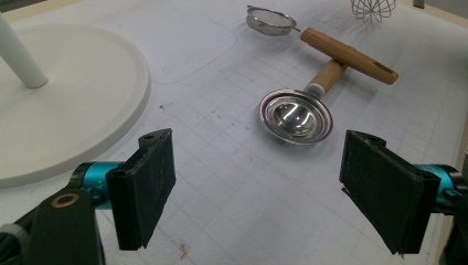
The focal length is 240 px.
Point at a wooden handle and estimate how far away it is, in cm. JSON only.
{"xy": [327, 44], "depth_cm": 28.1}
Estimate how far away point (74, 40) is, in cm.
27.3
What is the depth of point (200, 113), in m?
0.24
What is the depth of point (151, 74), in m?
0.27
